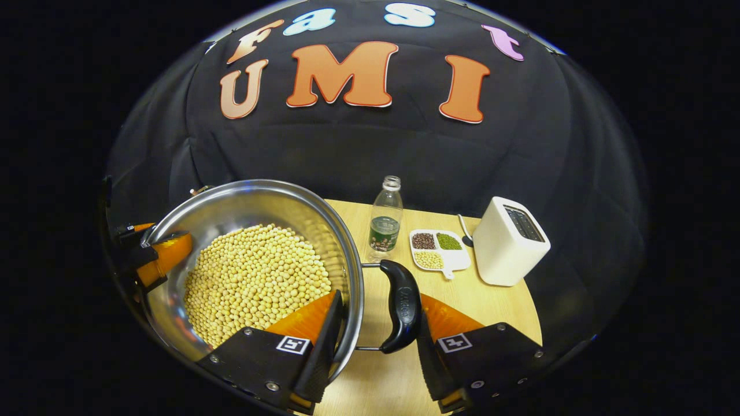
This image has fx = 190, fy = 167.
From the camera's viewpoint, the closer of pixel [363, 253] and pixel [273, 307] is pixel [273, 307].
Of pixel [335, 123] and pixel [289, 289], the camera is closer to pixel [289, 289].
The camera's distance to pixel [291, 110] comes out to five hundred thirty-six millimetres.
